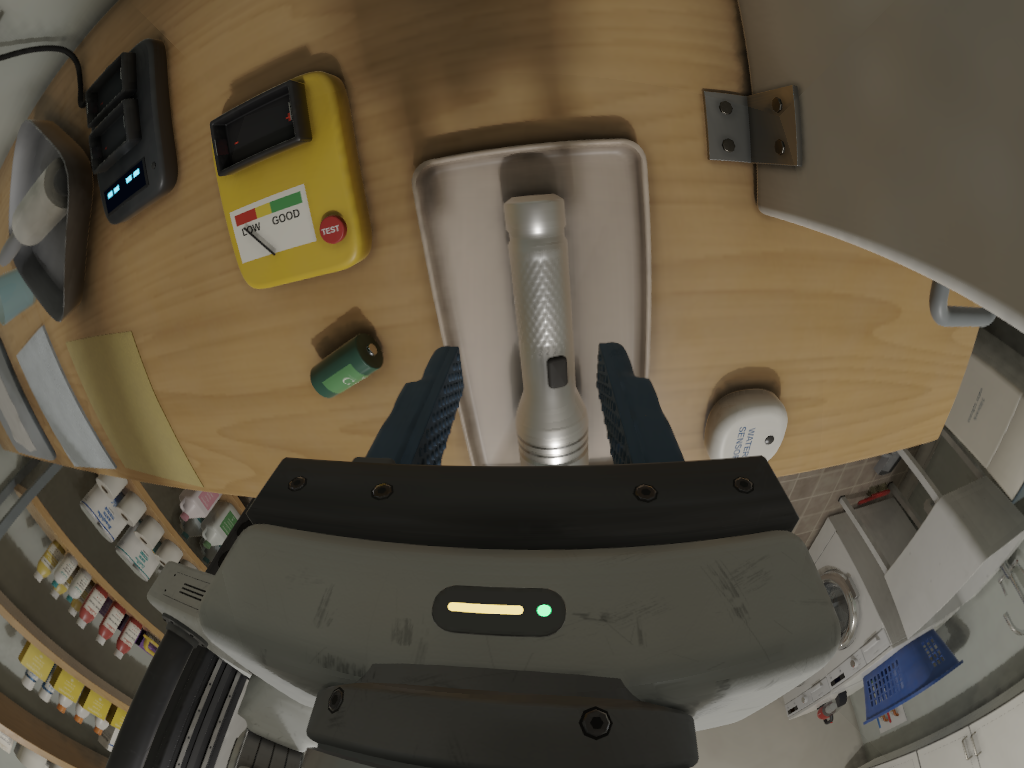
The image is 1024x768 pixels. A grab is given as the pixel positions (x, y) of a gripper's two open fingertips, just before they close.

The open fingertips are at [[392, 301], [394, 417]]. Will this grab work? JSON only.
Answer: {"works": false, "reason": "slips"}

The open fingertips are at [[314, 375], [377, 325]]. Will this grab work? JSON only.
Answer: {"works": true}

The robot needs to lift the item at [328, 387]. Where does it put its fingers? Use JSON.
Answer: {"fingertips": [[329, 332], [371, 386]]}

